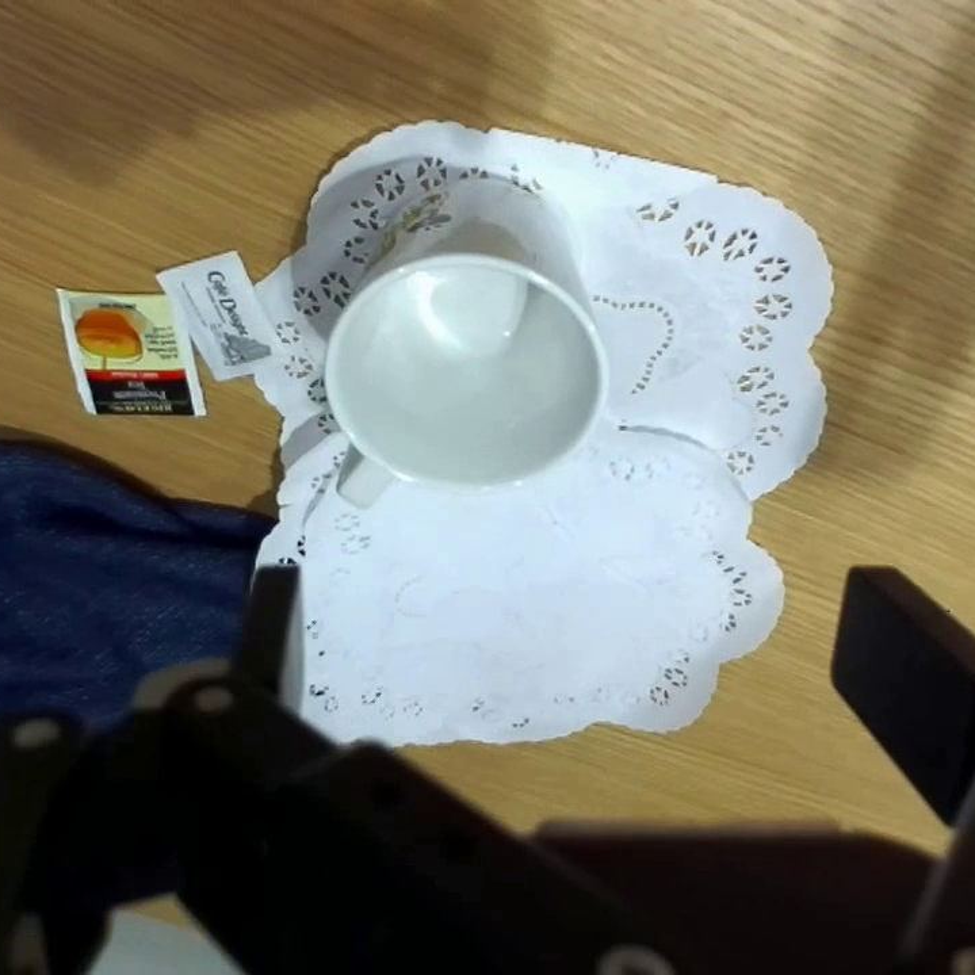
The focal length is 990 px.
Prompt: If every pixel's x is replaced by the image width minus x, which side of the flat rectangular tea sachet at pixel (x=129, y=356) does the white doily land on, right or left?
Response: left

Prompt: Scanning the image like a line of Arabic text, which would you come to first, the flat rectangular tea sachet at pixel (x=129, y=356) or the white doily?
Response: the white doily

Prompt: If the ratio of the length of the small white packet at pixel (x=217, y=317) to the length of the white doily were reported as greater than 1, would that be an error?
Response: yes

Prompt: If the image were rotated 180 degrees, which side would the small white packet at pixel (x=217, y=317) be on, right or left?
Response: right

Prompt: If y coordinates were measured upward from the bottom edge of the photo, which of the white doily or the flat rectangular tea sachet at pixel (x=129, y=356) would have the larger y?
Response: the flat rectangular tea sachet

